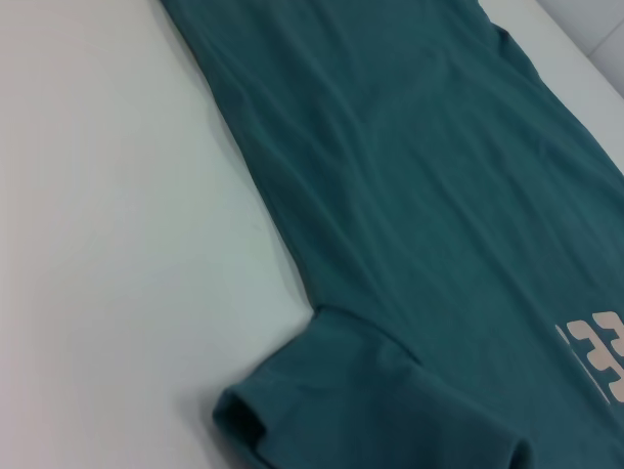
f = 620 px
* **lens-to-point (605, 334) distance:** 40.2 centimeters
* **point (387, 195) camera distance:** 36.2 centimeters
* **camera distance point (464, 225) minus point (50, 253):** 18.0 centimeters
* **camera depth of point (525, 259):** 40.8 centimeters
